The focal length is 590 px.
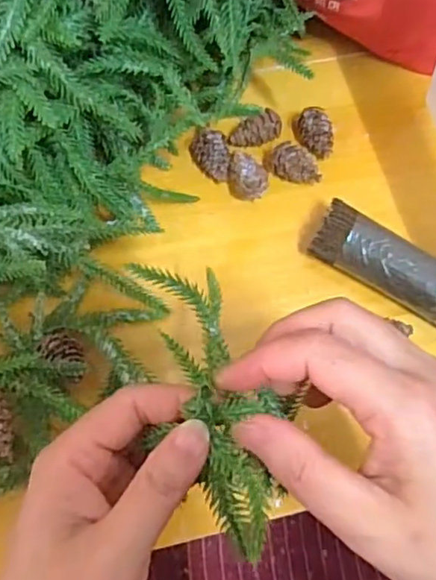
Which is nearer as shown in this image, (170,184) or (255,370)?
(255,370)

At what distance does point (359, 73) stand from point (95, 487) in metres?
0.36

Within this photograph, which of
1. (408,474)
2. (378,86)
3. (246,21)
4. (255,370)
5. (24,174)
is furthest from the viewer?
(378,86)

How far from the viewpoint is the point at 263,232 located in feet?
1.29

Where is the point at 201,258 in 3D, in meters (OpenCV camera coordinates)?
(-0.011, -0.021, 0.387)

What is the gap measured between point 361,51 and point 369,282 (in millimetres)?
191

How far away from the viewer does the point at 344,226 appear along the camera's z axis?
14.25 inches

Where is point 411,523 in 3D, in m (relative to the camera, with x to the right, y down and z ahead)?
(0.062, 0.075, 0.193)

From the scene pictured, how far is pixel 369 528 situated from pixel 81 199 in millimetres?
238

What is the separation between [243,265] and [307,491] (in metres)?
0.21

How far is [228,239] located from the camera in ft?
1.28

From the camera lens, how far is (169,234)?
388mm

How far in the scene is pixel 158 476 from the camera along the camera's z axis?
21.7 cm

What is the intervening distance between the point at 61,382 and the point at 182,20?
0.21 metres

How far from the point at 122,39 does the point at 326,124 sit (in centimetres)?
14.8

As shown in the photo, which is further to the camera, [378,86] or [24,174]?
[378,86]

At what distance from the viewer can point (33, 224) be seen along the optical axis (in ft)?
1.03

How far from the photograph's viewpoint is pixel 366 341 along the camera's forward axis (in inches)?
8.57

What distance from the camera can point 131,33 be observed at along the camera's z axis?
0.33 meters

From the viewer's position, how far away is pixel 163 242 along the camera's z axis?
38.6cm

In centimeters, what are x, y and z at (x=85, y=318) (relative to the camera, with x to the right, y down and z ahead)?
(-7.9, 1.7, 35.8)

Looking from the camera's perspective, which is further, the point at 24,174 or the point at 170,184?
the point at 170,184

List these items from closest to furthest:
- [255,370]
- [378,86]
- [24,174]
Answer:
[255,370], [24,174], [378,86]
